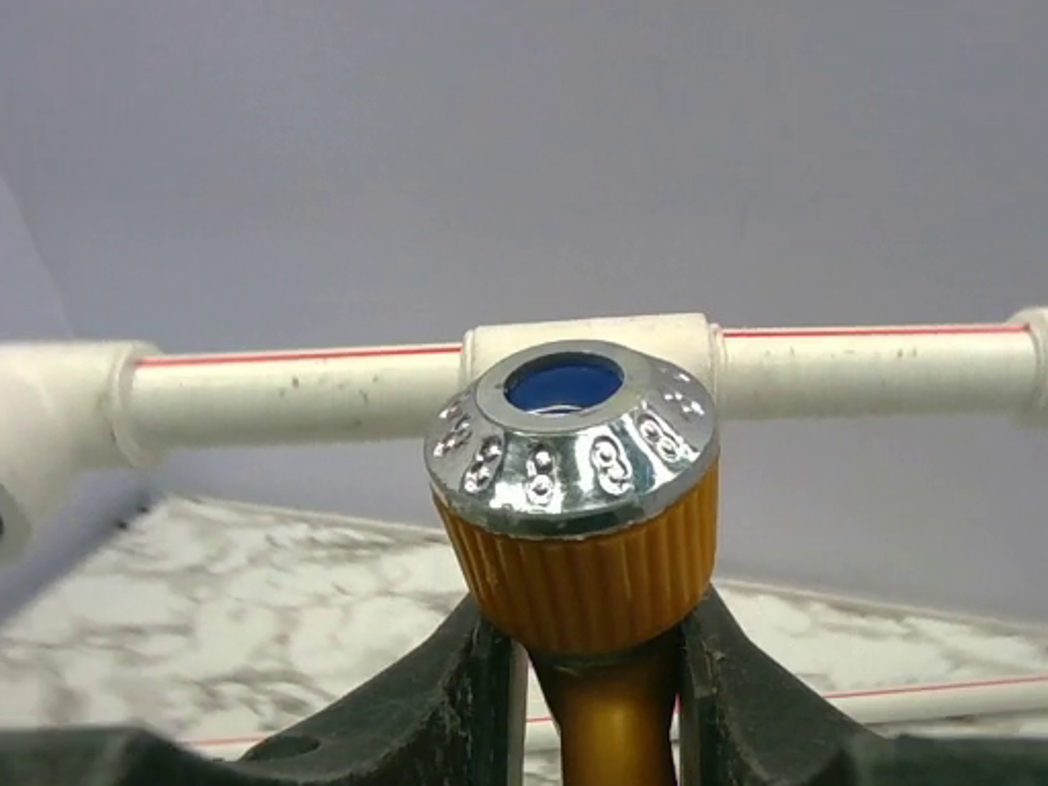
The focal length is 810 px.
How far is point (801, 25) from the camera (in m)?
0.479
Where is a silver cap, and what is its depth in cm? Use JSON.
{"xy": [578, 439], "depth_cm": 9.5}
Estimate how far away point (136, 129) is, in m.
0.641
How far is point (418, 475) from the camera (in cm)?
76.7
